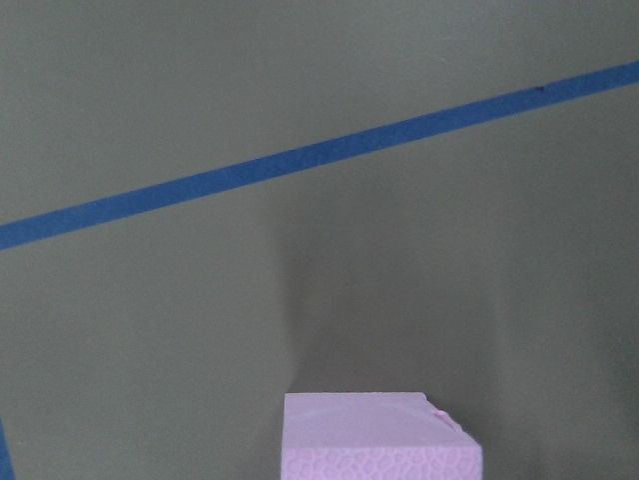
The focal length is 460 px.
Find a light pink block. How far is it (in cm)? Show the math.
Pixel: (340, 435)
Edges: (283, 436), (469, 436)
Span in the image = 469 - 283 = 186 px
Real span ≈ 5.8 cm
Depth = focal length · real span / span in the image = 460 · 5.8 / 186 = 14.3 cm
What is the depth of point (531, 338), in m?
0.21
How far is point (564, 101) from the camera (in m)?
0.22
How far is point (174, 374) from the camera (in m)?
0.20
